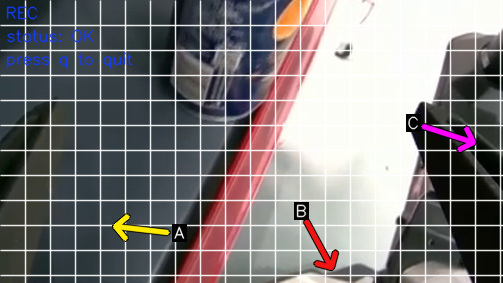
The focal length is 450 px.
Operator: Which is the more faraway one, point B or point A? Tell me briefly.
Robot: Point B, I'd say.
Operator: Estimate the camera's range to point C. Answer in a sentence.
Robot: I'd say 112 mm.
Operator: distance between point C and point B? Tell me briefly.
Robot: Roughly 1139 mm in a straight line.
